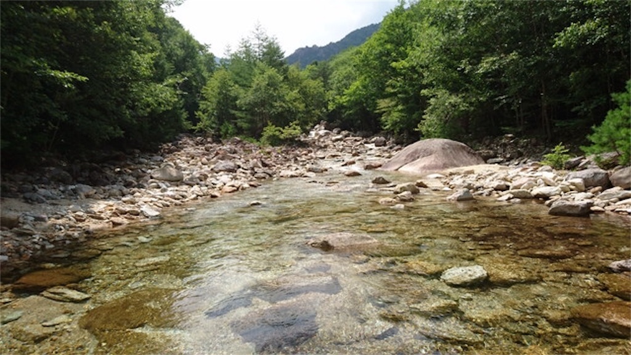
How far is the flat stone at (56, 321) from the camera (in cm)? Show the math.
Endpoints: (41, 325), (70, 317)
True size ≈ 27.5 cm
Size in the image = √((70 - 41)² + (325 - 317)²) = 30 px
Focal length ≈ 340 px
Depth = focal length · true size / size in the image = 340 · 27.5 / 30 = 311.7 cm
